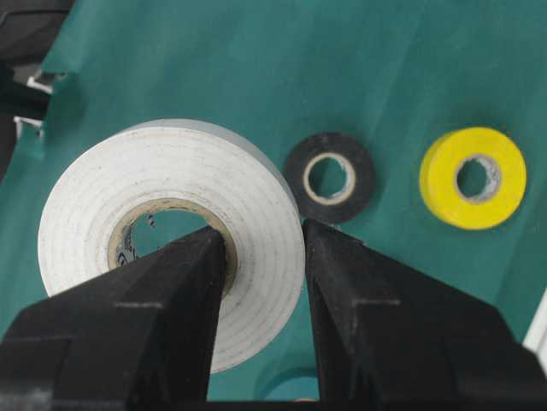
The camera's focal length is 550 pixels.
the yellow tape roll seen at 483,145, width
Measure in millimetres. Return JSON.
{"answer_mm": 74}
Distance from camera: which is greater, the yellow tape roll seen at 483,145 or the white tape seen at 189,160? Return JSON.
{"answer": "yellow tape roll"}
